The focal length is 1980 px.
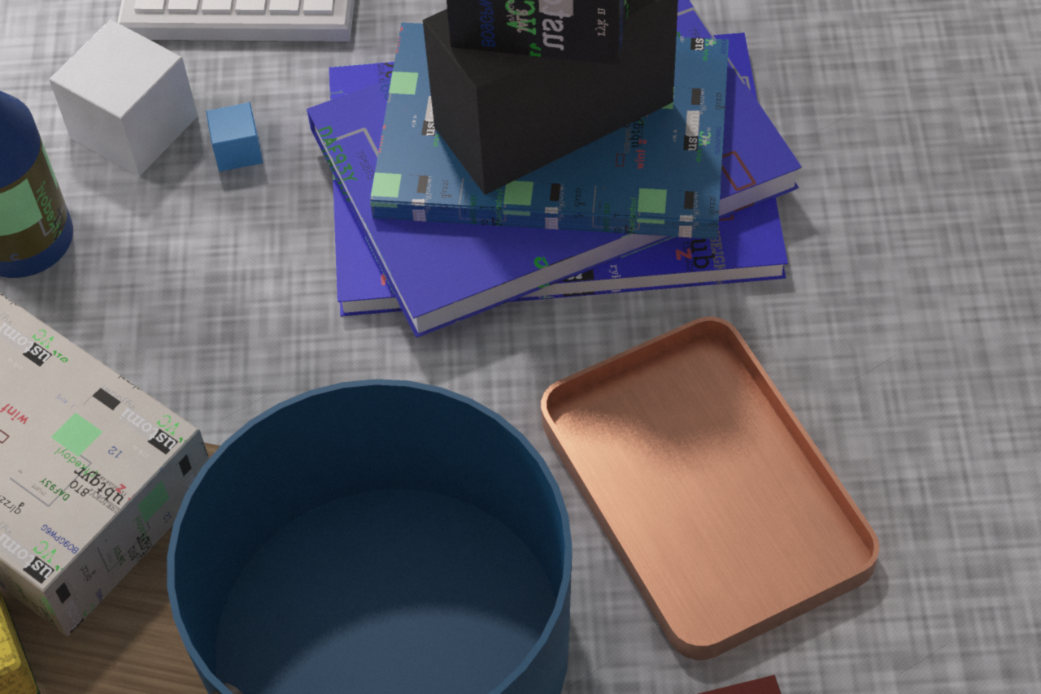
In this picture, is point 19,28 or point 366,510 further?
point 19,28

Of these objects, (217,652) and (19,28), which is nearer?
(217,652)

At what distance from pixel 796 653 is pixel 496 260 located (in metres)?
0.244

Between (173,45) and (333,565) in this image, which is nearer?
(333,565)

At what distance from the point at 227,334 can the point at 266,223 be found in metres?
0.071

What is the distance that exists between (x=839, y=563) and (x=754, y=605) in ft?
0.150

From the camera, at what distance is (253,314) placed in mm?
1014

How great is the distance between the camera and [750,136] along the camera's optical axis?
1024 mm

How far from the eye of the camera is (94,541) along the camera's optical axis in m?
0.892

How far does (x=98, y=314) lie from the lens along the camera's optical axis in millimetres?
1017

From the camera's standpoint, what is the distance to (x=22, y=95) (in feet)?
3.603

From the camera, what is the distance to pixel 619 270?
100.4cm

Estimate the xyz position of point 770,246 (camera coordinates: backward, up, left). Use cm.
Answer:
(-100.9, 5.1, -12.7)

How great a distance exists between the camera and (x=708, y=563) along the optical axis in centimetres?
92.5

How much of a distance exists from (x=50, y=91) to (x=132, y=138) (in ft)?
0.289

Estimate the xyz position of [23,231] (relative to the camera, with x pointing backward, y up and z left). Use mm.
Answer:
(-1002, 59, 251)

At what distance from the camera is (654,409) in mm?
972
